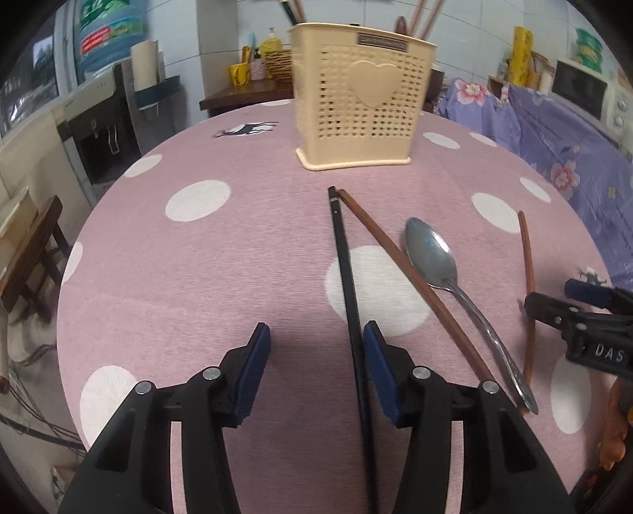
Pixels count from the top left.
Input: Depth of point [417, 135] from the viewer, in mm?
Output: 338
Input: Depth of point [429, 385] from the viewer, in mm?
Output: 65
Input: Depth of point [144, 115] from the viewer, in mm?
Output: 524
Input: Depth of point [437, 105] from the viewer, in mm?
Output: 603
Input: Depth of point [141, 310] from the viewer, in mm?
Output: 133
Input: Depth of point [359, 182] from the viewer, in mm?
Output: 228
